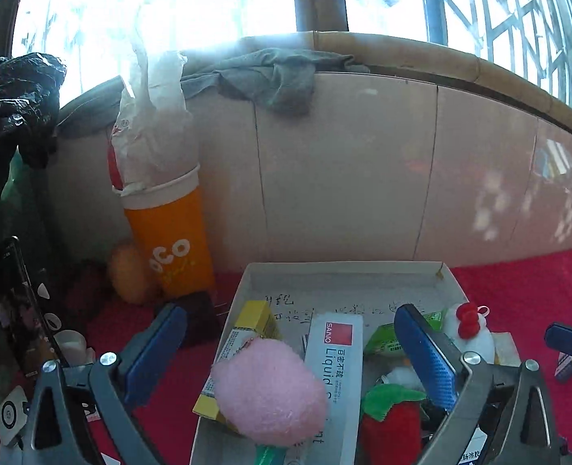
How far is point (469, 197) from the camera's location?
26.4 cm

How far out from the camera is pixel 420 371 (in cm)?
7.4

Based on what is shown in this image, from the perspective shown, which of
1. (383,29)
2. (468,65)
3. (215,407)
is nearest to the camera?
(215,407)

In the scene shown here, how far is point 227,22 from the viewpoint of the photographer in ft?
1.071

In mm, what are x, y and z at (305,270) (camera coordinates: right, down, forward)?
(24, 45, 294)

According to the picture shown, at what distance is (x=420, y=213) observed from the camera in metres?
0.282

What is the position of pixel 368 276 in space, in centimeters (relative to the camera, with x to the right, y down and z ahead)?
(10.1, 5.4, 29.4)

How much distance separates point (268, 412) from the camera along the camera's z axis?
0.342ft

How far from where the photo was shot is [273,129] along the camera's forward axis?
242 millimetres

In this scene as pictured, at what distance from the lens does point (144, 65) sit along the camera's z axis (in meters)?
0.126

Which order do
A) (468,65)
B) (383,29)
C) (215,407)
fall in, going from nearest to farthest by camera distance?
(215,407) < (468,65) < (383,29)

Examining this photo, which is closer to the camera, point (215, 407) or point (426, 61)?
point (215, 407)

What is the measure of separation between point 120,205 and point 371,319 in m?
0.350

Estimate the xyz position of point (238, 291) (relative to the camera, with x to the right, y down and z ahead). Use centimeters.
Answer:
(-5.0, 6.3, 25.7)

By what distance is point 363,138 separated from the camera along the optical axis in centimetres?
24.2

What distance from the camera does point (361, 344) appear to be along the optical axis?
0.563 feet

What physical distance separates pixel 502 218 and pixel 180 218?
43.1cm

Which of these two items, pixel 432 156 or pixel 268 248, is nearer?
pixel 432 156

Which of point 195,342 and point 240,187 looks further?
point 240,187

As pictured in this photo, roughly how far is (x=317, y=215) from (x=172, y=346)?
23.0 cm

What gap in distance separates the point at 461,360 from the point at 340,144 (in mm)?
231

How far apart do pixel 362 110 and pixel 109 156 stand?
24.4 centimetres

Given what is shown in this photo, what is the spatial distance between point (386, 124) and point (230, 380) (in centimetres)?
26.5
